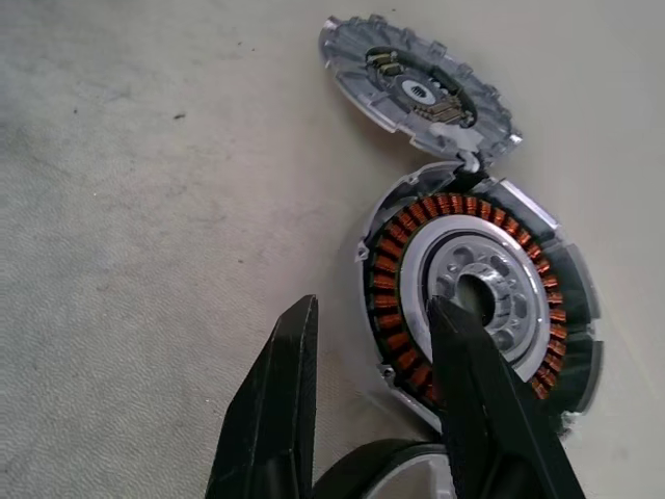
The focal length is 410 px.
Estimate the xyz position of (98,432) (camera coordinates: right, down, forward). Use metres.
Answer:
(-0.057, 0.045, 0.101)

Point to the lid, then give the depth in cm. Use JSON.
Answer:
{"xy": [420, 89], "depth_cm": 17.5}

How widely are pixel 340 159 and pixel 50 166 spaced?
0.098 meters

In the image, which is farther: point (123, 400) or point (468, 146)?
point (468, 146)

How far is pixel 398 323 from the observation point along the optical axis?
119mm

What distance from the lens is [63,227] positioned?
0.386 ft

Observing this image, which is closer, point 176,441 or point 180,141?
point 176,441

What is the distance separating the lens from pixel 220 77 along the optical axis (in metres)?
0.158

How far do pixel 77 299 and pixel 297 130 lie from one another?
0.097 metres

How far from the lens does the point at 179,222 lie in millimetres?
130

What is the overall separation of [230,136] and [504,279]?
0.108m

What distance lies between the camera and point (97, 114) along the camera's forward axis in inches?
5.31

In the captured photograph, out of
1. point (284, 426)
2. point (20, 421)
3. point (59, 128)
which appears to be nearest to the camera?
point (284, 426)

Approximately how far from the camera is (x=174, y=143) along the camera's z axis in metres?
0.140

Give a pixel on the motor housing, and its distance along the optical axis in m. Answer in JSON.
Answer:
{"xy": [478, 301], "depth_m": 0.137}

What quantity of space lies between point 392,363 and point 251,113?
10.5 cm

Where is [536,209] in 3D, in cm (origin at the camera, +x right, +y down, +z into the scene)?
(7.5, -1.5, 14.7)

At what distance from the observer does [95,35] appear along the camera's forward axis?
0.145m

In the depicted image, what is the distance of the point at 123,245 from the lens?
12.1 cm

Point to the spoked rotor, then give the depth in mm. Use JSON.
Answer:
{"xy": [391, 464], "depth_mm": 90}
